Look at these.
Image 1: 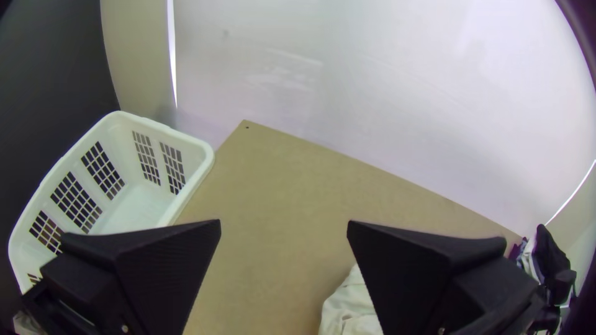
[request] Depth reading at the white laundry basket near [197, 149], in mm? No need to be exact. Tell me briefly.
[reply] Depth: 433 mm.
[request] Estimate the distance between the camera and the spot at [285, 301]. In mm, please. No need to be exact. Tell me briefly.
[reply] I'd estimate 271 mm.
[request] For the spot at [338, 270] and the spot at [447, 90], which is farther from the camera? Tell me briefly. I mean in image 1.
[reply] The spot at [447, 90].
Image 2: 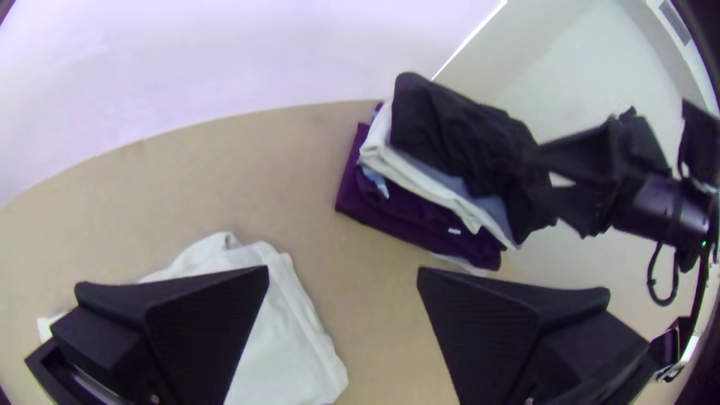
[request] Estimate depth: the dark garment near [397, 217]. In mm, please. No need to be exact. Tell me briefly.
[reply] Approximately 368 mm.
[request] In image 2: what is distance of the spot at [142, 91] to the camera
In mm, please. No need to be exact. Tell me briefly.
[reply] It's about 298 mm away.
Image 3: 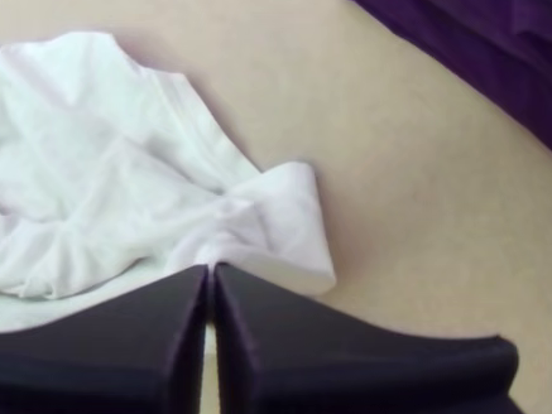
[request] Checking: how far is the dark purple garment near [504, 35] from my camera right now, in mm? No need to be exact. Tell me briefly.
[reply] The dark purple garment near [504, 35] sits about 193 mm away.
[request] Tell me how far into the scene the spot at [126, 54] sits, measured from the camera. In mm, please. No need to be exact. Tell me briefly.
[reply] I'd say 269 mm.
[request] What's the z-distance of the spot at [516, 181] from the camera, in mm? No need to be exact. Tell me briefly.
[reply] 226 mm or so.
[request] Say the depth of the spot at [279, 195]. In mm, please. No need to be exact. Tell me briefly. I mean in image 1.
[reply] Close to 394 mm.
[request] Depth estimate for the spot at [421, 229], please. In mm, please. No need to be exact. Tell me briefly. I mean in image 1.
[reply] Close to 384 mm.
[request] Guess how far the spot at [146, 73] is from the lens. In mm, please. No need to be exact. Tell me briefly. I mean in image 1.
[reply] Somewhere near 693 mm.
